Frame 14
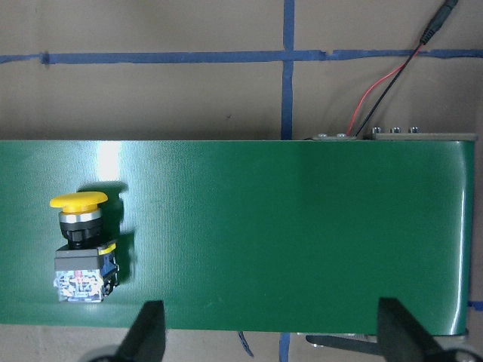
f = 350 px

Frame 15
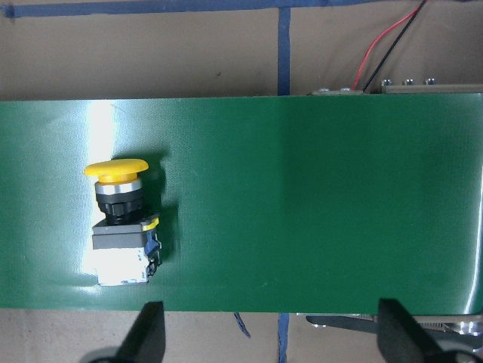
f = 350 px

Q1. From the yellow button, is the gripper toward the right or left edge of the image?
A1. right

